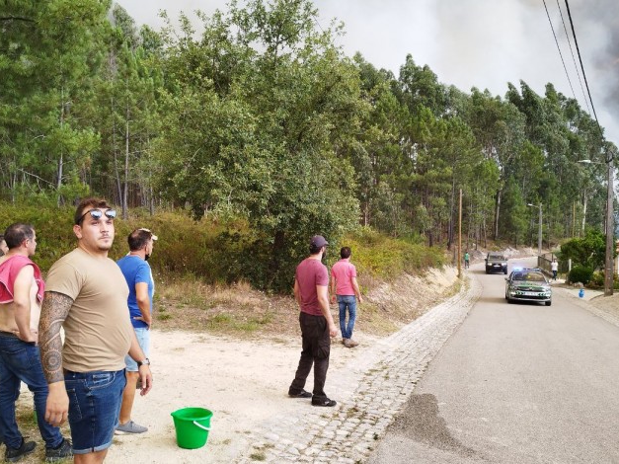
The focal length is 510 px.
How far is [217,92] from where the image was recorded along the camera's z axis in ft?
49.8

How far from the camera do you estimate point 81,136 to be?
59.1 ft

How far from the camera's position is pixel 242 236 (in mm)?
16103

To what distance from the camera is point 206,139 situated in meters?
13.1

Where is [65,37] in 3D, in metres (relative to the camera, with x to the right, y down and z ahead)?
(-8.53, -6.82, 17.67)

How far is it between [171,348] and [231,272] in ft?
18.0

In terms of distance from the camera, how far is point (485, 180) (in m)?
71.8

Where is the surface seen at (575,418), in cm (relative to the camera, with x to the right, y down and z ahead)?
(323, 227, 633)

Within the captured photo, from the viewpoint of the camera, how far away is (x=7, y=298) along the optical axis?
423cm

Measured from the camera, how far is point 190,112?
13.4m

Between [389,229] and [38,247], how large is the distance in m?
36.5

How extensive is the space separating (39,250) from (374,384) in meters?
13.5

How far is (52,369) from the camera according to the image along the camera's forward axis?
279cm

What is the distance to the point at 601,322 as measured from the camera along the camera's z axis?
16629 millimetres

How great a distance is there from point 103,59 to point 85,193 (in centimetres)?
1285

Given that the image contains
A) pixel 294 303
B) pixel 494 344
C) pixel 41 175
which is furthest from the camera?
pixel 41 175

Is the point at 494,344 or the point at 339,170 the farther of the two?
the point at 339,170

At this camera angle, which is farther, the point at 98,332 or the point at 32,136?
the point at 32,136

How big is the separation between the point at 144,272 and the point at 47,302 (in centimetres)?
233

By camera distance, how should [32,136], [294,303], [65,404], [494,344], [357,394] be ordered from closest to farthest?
[65,404]
[357,394]
[494,344]
[294,303]
[32,136]

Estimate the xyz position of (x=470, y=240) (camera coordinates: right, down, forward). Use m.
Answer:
(24.24, 1.26, 77.90)

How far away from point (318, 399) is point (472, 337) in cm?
724

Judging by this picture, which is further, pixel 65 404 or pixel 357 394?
pixel 357 394
